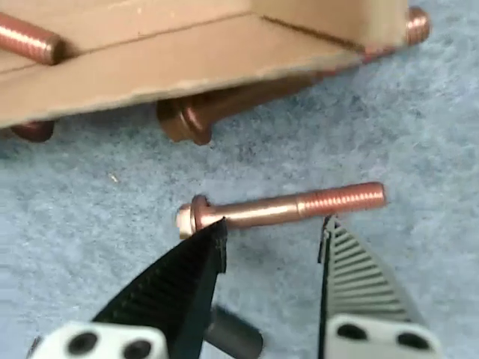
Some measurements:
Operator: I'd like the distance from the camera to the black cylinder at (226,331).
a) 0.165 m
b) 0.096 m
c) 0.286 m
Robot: a
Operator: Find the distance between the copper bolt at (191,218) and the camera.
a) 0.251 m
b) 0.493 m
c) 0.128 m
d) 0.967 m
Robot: c
